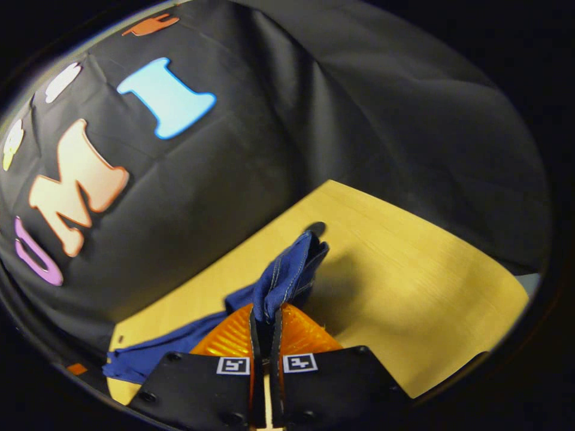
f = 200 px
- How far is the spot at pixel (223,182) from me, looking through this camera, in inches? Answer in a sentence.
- The spot at pixel (223,182) sits 20.1 in from the camera.
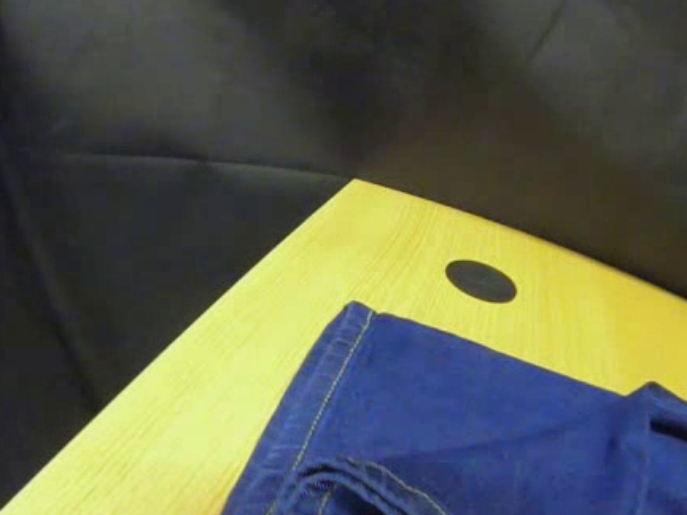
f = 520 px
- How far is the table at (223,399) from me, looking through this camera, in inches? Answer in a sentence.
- The table at (223,399) sits 7.6 in from the camera.
